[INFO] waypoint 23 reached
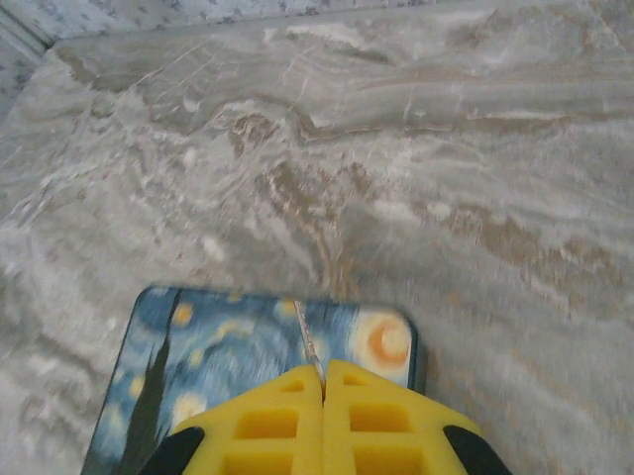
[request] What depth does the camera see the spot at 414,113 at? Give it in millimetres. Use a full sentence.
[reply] The z-distance from the camera to the spot at 414,113 is 314 millimetres.
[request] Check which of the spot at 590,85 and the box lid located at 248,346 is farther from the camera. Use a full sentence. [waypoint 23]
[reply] Of the spot at 590,85 and the box lid located at 248,346, the more distant from the viewpoint is the spot at 590,85.
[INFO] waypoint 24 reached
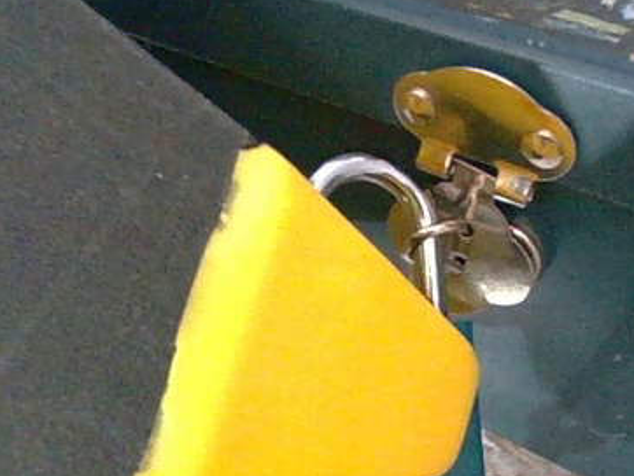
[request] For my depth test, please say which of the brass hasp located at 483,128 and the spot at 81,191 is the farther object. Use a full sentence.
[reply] For the brass hasp located at 483,128 versus the spot at 81,191, the deeper object is the brass hasp located at 483,128.
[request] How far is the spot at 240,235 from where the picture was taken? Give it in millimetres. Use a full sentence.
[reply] The picture puts the spot at 240,235 at a depth of 58 millimetres.
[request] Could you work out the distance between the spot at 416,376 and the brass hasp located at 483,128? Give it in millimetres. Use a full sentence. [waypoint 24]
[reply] The segment joining the spot at 416,376 and the brass hasp located at 483,128 has a length of 33 millimetres.
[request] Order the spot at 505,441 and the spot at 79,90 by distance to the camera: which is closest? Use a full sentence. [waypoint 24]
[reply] Of the spot at 505,441 and the spot at 79,90, the camera is closer to the spot at 79,90.
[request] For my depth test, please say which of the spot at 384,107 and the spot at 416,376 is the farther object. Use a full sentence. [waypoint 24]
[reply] Between the spot at 384,107 and the spot at 416,376, the one lying at greater depth is the spot at 384,107.
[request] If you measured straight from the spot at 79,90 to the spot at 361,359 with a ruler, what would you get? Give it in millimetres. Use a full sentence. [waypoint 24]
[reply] The direct distance between the spot at 79,90 and the spot at 361,359 works out to 33 millimetres.
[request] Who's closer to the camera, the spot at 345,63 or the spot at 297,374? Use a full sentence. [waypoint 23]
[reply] Between the spot at 345,63 and the spot at 297,374, the one that comes first in depth is the spot at 297,374.
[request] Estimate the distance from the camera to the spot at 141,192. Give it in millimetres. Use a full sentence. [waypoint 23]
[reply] The picture puts the spot at 141,192 at a depth of 390 millimetres.
